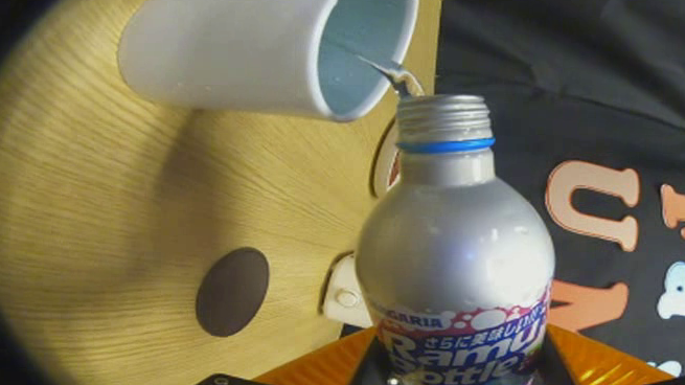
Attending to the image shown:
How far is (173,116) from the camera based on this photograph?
15.2cm

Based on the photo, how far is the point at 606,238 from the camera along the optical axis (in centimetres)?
65.2

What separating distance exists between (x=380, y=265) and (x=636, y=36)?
87.5 cm

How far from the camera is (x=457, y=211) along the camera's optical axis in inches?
3.44

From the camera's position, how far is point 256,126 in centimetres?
22.9

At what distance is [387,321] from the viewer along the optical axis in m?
0.10

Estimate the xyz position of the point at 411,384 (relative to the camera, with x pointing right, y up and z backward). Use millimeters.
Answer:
(21, -86, -114)

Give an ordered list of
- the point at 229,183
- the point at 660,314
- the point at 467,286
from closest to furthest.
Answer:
the point at 467,286 < the point at 229,183 < the point at 660,314

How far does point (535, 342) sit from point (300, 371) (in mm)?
84

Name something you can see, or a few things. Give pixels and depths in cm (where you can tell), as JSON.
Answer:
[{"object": "dark brown round coaster", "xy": [232, 292]}, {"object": "silver aluminium bottle", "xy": [454, 256], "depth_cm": 8.3}, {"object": "white ceramic mug", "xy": [268, 35]}, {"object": "light wooden tabletop", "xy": [111, 214]}]

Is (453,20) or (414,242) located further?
(453,20)

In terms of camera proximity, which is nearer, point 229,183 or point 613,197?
point 229,183

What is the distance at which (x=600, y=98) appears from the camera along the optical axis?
2.329 ft

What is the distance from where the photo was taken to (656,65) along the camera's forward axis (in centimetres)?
52.7

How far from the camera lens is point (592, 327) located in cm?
60.8

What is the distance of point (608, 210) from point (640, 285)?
25.0 cm

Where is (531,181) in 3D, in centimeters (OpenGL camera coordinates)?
(46.3, 3.6, -75.3)

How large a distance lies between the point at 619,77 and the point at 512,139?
368 mm
